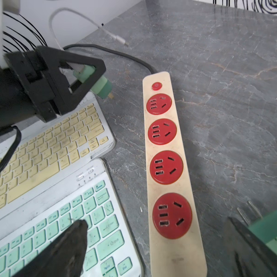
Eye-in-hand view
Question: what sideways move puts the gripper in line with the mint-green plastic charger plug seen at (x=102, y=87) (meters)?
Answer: Measured sideways from the fingers, the position of the mint-green plastic charger plug seen at (x=102, y=87) is 0.09 meters left.

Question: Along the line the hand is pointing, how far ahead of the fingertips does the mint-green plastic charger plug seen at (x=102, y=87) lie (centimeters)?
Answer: Counting only the direction the gripper points, the mint-green plastic charger plug seen at (x=102, y=87) is ahead of the jaw tips by 19 centimeters.

